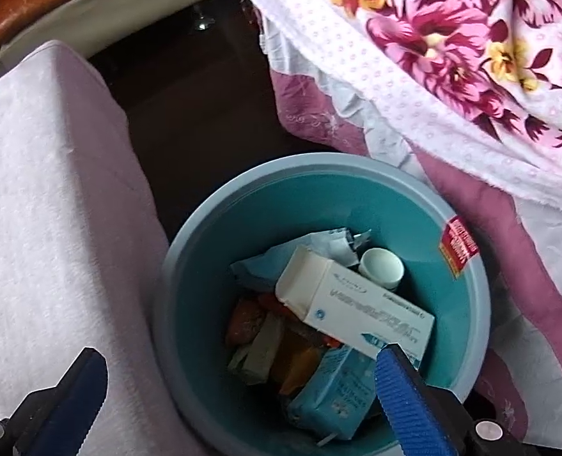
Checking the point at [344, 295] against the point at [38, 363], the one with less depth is the point at [38, 363].
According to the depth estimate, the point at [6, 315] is 23 centimetres from the camera.
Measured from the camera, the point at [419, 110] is 28 centimetres away.
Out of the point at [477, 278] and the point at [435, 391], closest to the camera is the point at [435, 391].
